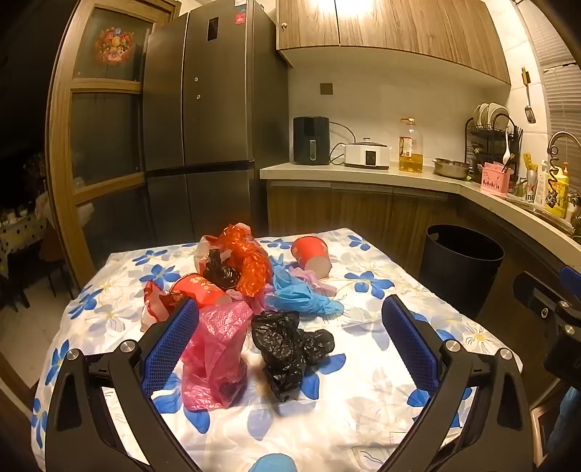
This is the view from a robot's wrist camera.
The blue bag at pixel x=301, y=294 has a depth from the camera of 0.325 metres.
In camera coordinates, the dark fridge at pixel x=203, y=120 has a depth of 0.894 metres.
Between the orange-red bag at pixel x=247, y=261 and the counter at pixel x=363, y=174, the nearer to the camera turns out to be the orange-red bag.
From the lens, the blue-flowered cloth at pixel x=363, y=399 is about 0.201 metres away.
Relative to the camera, the pink plastic bag at pixel x=214, y=352 sits at a depth of 0.170 metres.
distance from the blue bag at pixel x=301, y=294 to the dark fridge at pixel x=203, y=120 is roughly 0.947 metres
The surface at x=381, y=369 has a depth from the camera of 0.237 metres.
The camera is separated from the crumpled black bag at pixel x=287, y=349 by 0.206 metres.
